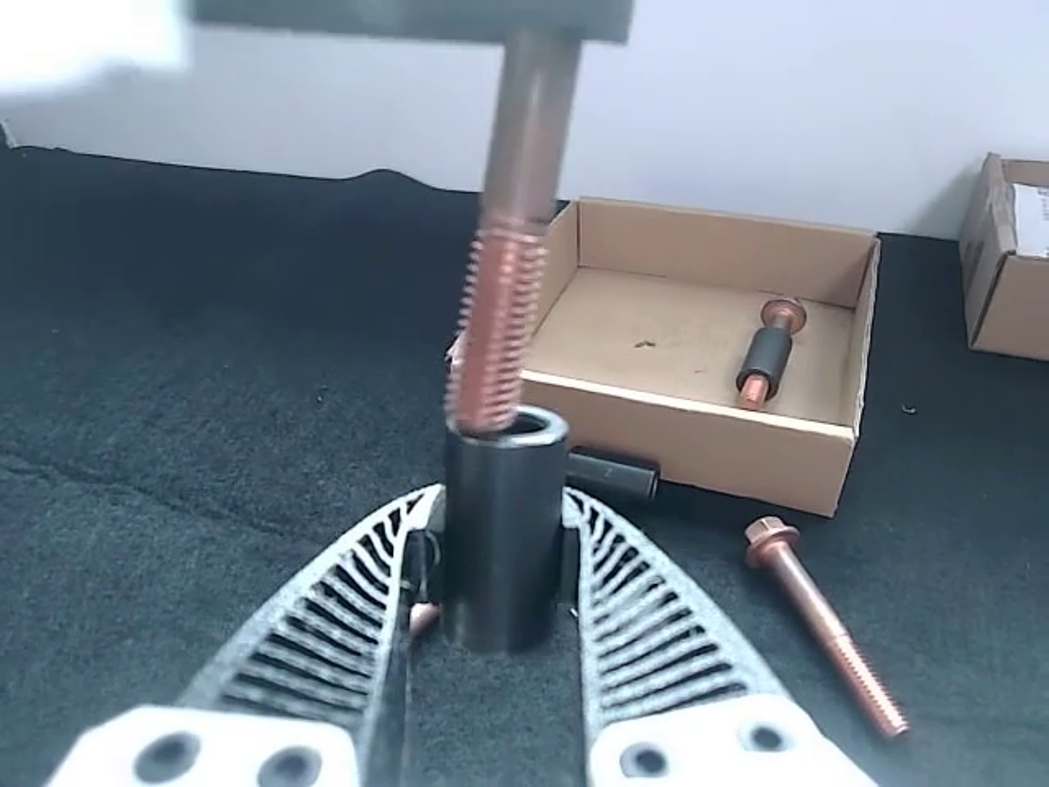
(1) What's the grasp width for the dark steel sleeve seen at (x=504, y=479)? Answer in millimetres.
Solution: approx. 19 mm
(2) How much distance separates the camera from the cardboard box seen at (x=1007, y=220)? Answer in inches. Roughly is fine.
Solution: approx. 14 in
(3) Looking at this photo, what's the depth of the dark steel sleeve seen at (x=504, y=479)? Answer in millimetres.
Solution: approx. 112 mm
